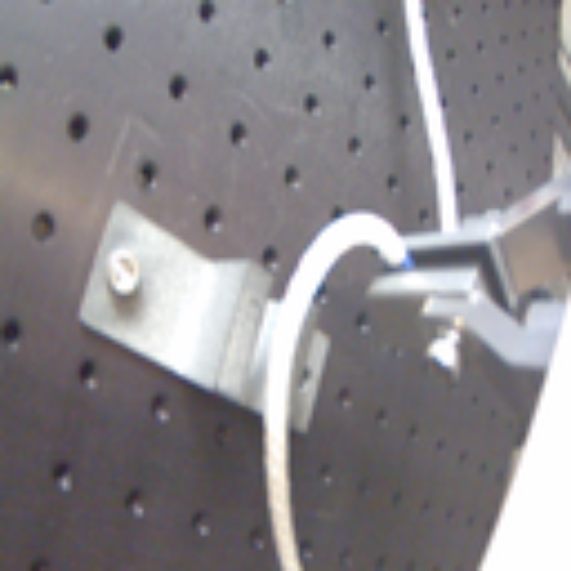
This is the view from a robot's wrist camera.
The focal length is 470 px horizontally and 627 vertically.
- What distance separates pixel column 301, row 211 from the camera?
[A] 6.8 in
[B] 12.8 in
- [A] 6.8 in
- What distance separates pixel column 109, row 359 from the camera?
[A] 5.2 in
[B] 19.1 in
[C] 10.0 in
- [A] 5.2 in
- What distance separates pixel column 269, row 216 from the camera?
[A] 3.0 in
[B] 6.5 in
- [B] 6.5 in
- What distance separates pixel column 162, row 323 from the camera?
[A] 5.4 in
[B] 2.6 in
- [A] 5.4 in
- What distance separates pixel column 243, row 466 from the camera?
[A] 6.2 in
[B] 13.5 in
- [A] 6.2 in
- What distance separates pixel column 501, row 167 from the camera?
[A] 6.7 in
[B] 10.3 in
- [B] 10.3 in
